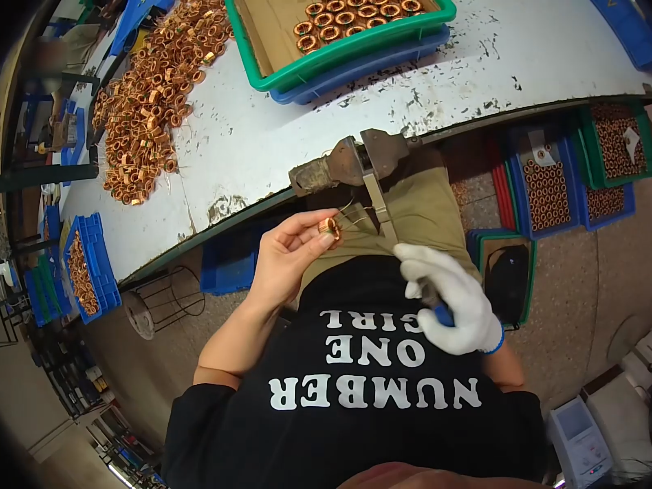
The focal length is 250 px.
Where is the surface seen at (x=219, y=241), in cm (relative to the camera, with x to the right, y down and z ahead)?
(-52.8, -1.7, 116.5)

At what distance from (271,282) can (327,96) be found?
0.263 metres

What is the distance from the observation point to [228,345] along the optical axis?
0.301 metres

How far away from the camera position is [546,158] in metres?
0.561

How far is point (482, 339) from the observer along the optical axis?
0.214 meters

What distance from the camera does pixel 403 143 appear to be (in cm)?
24.0

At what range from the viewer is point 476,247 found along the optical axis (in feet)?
2.577

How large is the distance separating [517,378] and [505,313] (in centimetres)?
64.5

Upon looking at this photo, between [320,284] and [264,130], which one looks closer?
[264,130]

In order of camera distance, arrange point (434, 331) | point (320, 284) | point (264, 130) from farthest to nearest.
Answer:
point (320, 284)
point (264, 130)
point (434, 331)

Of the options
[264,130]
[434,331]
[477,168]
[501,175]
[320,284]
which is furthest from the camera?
[477,168]

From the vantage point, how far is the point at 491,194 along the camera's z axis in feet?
2.830

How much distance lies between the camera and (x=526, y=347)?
938mm

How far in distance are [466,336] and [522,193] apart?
2.230ft

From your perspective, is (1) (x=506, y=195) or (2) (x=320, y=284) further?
(1) (x=506, y=195)

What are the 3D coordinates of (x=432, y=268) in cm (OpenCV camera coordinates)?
(9.4, 2.2, 20.7)

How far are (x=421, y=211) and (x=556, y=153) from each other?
654 mm

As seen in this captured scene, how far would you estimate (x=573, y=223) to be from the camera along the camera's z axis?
564mm

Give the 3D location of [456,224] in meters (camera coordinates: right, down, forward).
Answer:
(0.267, -0.041, 0.465)

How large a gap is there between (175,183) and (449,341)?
524mm

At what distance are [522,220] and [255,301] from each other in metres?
0.849

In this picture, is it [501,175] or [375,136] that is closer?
[375,136]

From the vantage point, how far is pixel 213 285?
1.088 m
